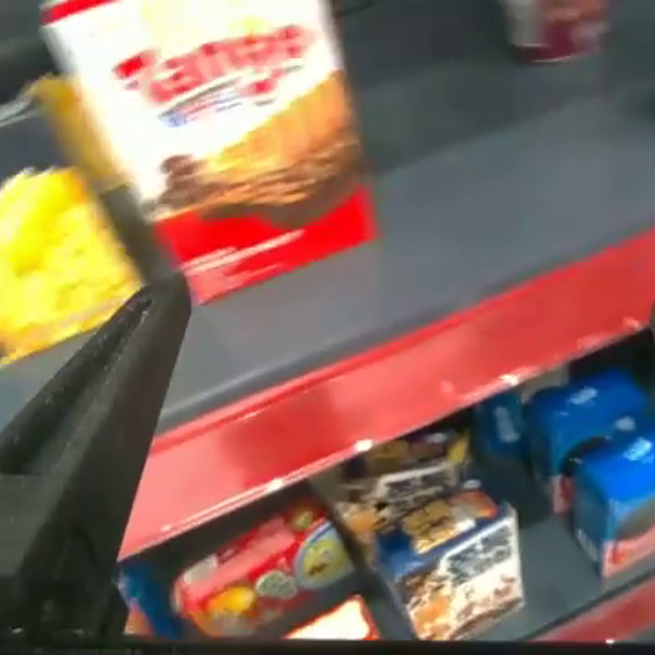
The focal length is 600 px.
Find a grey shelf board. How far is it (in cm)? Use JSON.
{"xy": [532, 164], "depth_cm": 33.0}
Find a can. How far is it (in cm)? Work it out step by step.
Location: (557, 26)
Edge pixels: (510, 30), (604, 30)
Apparent size = 604 - 510 = 94 px
Real size ~ 6.8 cm
Depth = focal length * real size / apparent size = 600 * 6.8 / 94 = 43.4 cm
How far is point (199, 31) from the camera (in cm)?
22.5
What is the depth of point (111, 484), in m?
0.09
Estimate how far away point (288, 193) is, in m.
0.27
